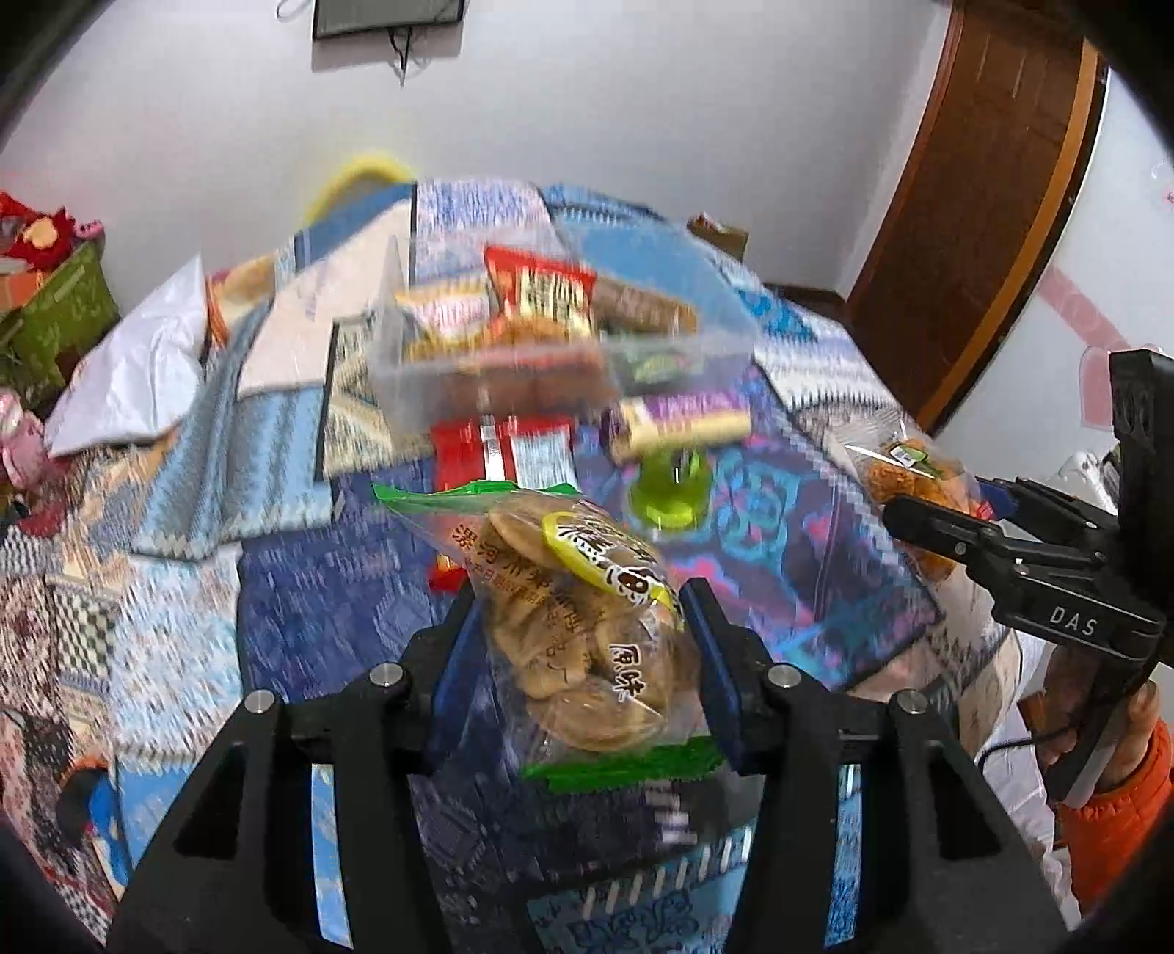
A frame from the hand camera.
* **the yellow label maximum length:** 3.8 cm
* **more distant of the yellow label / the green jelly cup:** The green jelly cup
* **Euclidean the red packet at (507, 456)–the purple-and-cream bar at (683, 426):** 11.5 cm
